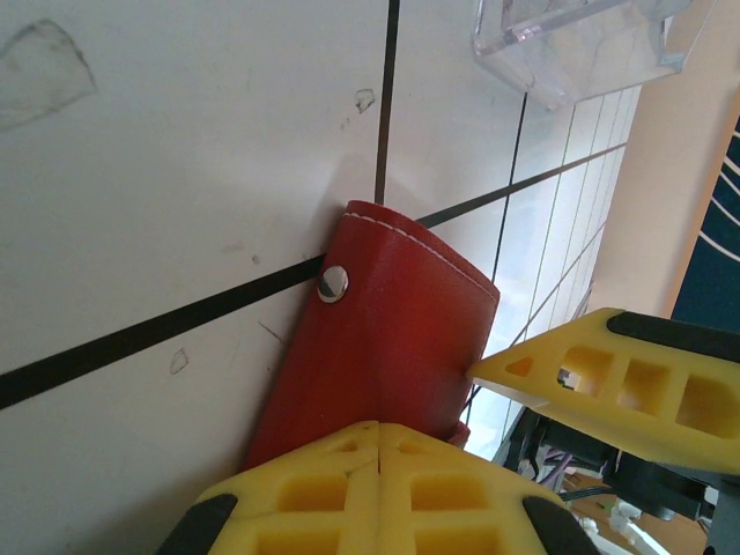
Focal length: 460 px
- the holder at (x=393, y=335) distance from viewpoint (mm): 88
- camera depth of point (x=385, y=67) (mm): 89
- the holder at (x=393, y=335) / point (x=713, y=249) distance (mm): 697
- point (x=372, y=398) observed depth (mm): 88
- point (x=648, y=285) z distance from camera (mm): 660
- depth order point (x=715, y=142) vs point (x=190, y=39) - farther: point (x=715, y=142)
